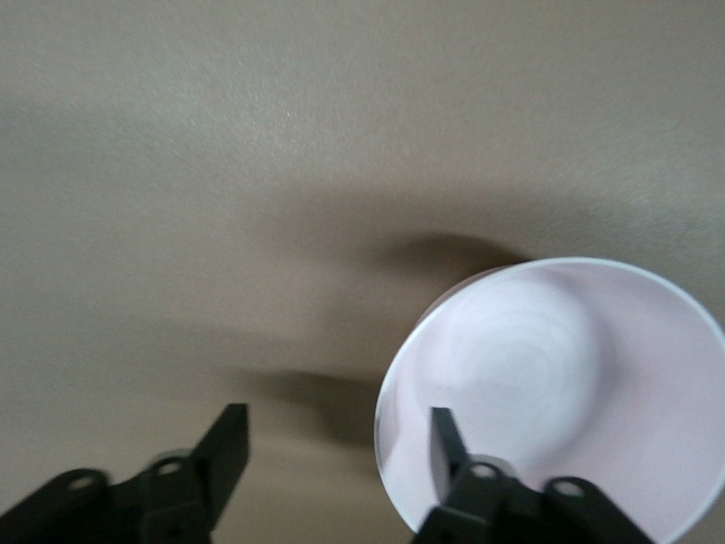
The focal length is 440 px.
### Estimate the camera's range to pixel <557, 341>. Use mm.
177 mm

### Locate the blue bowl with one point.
Not in this picture

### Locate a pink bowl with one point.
<555, 374>

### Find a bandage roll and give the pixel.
Bandage roll not visible

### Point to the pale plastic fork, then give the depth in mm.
No pale plastic fork in view

